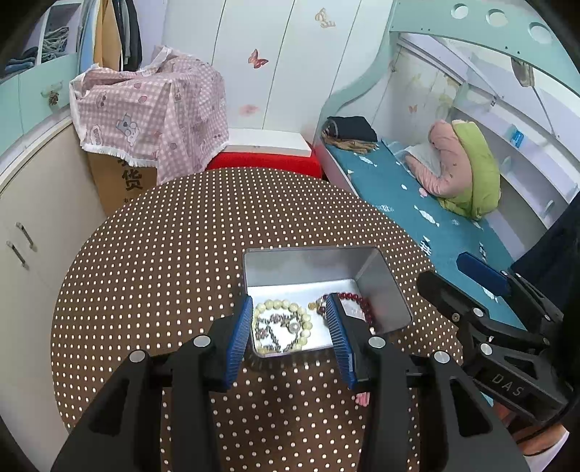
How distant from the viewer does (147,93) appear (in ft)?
1.638

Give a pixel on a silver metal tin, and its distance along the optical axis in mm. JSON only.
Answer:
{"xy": [381, 286], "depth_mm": 225}

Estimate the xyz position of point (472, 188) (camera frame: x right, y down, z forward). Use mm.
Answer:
(1102, -333, 1006)

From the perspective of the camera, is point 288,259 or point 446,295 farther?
point 288,259

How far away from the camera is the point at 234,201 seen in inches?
13.51

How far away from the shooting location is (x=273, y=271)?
0.745 ft

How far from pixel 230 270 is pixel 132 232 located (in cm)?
16.0

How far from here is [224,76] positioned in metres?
1.078

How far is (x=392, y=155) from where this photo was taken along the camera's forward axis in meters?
1.487

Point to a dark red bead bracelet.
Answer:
(353, 299)

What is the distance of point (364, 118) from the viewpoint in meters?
1.329

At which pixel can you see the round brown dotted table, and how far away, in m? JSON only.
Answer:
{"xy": [163, 254], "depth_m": 0.251}

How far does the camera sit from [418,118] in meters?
1.443

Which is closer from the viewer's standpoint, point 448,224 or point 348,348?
point 348,348

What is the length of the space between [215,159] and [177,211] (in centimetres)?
98.6

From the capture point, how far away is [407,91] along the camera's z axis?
1264 millimetres

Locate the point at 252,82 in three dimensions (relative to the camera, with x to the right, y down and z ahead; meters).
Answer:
(-0.250, -1.029, 1.150)

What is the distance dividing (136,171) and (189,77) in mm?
432

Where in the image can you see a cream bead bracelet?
[283, 325]

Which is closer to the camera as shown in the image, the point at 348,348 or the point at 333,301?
the point at 348,348

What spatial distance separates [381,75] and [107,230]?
5.648ft
